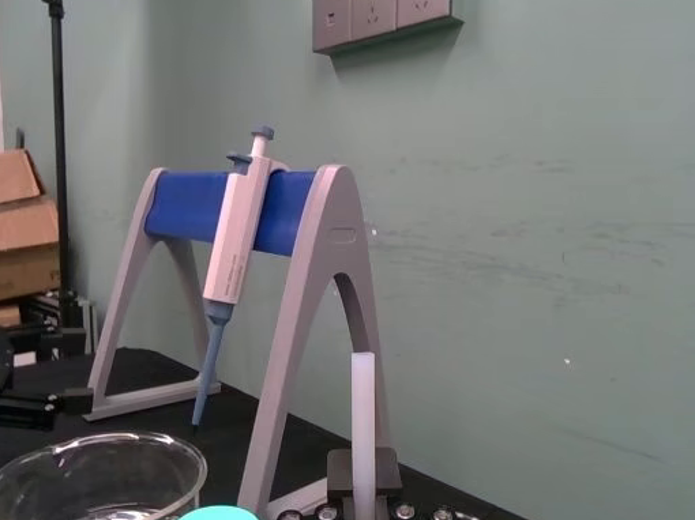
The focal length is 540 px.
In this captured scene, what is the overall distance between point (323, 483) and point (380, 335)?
1.435 feet

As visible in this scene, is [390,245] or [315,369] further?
[315,369]

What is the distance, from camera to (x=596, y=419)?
2.109 ft

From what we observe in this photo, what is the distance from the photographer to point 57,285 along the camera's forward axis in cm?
169.6

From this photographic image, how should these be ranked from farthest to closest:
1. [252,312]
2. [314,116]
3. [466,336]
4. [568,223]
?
[252,312] > [314,116] > [466,336] > [568,223]

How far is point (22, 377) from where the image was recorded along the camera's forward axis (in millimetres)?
671

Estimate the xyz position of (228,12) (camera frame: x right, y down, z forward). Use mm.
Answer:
(-241, -498, 1079)

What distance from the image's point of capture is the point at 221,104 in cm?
111.6

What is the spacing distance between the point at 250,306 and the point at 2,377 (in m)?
0.74

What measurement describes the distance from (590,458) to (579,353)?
128 mm

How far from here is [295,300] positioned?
0.38 metres

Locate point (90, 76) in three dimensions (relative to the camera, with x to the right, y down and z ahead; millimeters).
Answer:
(-757, -540, 1558)

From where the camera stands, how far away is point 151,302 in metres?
1.44

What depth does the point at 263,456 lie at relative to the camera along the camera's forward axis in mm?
373

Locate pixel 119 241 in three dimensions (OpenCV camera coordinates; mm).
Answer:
(-649, -52, 1502)

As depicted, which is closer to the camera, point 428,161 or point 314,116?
point 428,161

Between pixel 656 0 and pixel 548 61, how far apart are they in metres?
0.12

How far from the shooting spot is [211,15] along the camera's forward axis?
111.7 cm

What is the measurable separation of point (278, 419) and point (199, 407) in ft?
0.27

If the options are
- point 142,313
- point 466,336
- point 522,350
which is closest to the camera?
point 522,350

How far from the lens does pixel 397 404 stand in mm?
848

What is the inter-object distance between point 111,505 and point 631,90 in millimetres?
627

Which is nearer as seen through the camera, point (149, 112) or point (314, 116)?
point (314, 116)
